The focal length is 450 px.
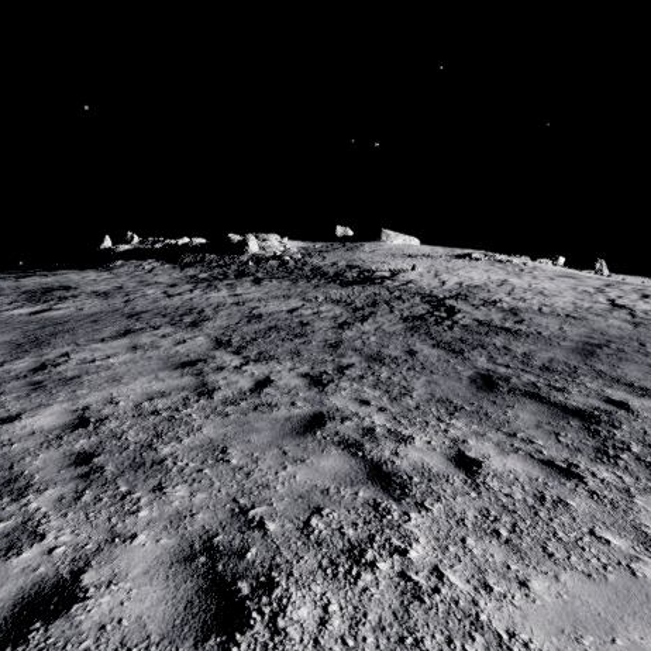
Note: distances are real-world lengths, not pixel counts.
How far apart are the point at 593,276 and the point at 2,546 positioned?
143ft

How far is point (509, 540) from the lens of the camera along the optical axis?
3772mm

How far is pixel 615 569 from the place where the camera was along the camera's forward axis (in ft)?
11.7

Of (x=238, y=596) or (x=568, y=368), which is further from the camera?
(x=568, y=368)

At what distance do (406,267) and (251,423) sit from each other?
30695 millimetres

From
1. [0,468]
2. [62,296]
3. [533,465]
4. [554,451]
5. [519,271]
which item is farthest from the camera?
[519,271]

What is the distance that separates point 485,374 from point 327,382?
3.17 meters

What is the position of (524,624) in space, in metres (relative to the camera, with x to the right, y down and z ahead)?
(1.11, 1.69, 2.87)

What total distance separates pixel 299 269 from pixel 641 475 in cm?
3006

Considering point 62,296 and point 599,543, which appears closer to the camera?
point 599,543

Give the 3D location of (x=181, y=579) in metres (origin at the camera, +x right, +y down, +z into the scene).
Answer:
(-0.92, 1.58, 2.90)

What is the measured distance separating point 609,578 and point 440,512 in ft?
3.79

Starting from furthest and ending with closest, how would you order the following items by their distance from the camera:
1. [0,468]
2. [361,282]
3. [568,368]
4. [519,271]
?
[519,271] > [361,282] > [568,368] > [0,468]

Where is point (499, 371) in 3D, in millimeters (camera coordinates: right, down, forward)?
(3411, 867, 9542)

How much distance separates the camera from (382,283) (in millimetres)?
24914

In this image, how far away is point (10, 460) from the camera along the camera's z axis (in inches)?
180

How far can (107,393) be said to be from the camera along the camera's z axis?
706cm

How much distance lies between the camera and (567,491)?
4830 millimetres

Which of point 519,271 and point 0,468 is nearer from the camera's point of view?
point 0,468

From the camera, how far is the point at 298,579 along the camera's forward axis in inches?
117

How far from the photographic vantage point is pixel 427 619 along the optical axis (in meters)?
2.80

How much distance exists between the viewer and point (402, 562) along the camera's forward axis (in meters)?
3.29

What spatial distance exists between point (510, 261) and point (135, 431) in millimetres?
43061
